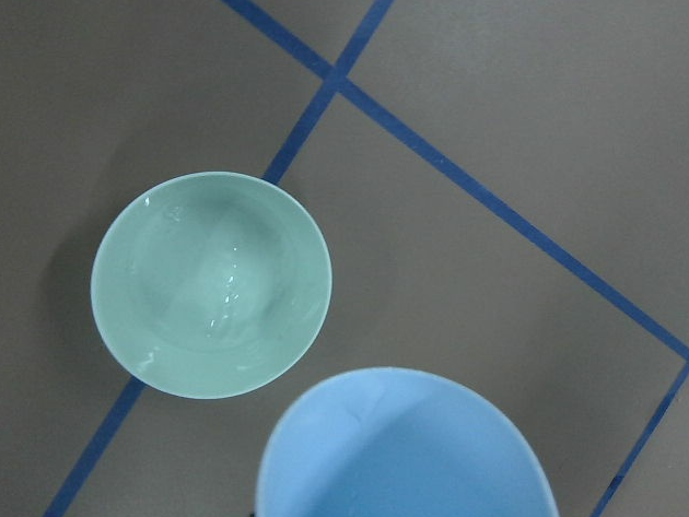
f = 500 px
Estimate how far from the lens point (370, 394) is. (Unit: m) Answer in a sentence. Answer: The z-distance from the camera to point (370, 394) is 0.17 m.
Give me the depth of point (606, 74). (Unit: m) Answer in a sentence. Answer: From where the picture was taken, point (606, 74) is about 0.36 m away.
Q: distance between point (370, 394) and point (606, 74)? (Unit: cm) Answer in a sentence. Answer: Measured point to point, point (370, 394) and point (606, 74) are 31 cm apart.
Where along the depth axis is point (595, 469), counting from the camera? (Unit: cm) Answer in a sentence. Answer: Measured from the camera, point (595, 469) is 42 cm away.
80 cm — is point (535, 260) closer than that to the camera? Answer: yep
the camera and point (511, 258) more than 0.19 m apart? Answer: yep
